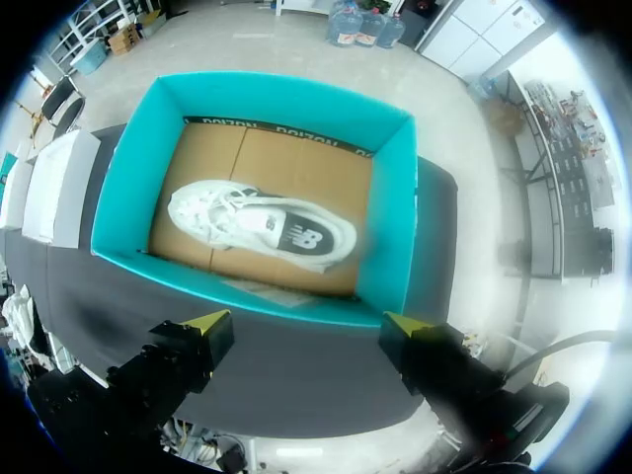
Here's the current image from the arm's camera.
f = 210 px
camera frame is x right, y down, z forward. where is the white shoe, in centimeters? -11.1, -3.1, 25.6
Where is the teal shoebox located with respect to the camera? Answer as x, y, z in centimeters, with axes x right, y down, z forward. 1.5, -19.5, 27.2
